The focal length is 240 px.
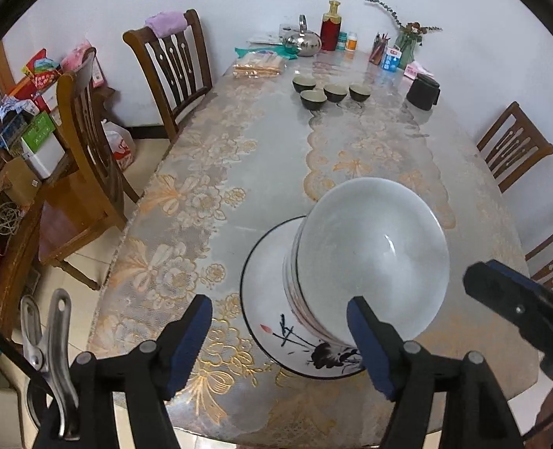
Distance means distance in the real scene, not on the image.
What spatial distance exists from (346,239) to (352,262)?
0.020 metres

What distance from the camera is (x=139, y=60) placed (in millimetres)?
605

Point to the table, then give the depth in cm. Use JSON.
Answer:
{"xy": [256, 158], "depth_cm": 39.5}

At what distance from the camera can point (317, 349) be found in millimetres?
217

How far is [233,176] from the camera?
0.369 meters

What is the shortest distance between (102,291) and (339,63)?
982mm

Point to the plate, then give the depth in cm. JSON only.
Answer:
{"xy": [266, 281], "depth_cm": 24.5}

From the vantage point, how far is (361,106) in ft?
1.757

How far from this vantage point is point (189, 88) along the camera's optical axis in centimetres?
95.3

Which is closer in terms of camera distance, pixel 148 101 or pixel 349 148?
pixel 349 148

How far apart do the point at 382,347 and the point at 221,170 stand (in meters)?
0.356

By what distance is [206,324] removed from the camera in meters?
0.104

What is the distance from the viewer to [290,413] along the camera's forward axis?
19.8 cm

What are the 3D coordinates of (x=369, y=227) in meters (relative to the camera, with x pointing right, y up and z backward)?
(0.079, -0.002, -0.192)

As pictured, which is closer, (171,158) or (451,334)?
(451,334)

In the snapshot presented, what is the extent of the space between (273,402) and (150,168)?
1.546 metres

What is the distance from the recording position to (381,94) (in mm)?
605

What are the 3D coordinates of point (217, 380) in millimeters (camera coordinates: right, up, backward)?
(-65, -170, -213)

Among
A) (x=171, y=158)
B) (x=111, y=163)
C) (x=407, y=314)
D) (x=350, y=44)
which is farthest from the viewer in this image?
(x=350, y=44)
